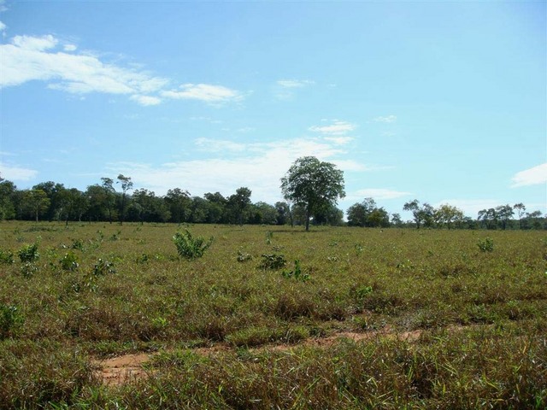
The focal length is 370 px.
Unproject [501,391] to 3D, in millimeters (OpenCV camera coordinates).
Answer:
(1952, 1601, 3184)

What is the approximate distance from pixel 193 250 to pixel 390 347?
34.7ft

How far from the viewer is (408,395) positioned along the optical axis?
3418 mm

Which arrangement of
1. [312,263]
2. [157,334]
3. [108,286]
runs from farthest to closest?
1. [312,263]
2. [108,286]
3. [157,334]

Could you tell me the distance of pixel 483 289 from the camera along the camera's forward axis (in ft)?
25.6

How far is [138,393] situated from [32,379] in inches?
47.8

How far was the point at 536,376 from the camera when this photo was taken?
3320 mm

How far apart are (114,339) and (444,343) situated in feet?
15.0

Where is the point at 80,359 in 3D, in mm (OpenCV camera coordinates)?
(-2268, 1815, 4371)

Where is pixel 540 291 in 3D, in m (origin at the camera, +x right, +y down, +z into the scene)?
(5.48, 1.78, 7.62)

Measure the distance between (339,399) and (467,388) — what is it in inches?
43.8

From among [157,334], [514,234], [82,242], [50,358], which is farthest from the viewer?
[514,234]

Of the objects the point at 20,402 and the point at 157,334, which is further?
the point at 157,334

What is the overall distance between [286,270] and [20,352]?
6604mm

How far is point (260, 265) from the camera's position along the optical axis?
1171cm

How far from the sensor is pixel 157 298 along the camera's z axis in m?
7.21

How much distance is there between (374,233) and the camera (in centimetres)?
3475

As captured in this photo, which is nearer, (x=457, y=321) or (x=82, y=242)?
(x=457, y=321)

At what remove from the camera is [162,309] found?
262 inches

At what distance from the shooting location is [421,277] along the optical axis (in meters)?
9.78

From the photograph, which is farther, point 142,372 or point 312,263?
point 312,263

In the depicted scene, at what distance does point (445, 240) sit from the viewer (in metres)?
23.9

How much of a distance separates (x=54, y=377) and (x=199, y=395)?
1626 mm
